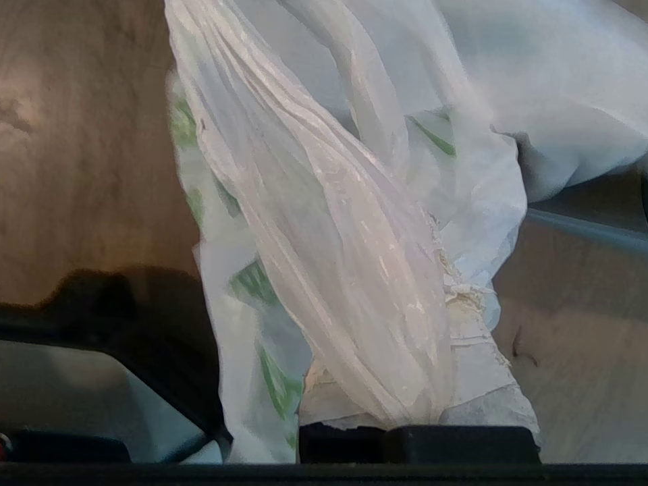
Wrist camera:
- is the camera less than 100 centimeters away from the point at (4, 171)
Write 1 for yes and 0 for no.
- 1
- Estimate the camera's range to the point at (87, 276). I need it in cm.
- 65.5 centimeters.
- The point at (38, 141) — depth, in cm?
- 65.3 centimeters.
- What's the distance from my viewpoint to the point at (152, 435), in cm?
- 44.7 centimeters.
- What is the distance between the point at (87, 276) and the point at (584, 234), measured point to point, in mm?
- 762 millimeters.
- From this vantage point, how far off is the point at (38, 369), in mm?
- 438 millimeters.
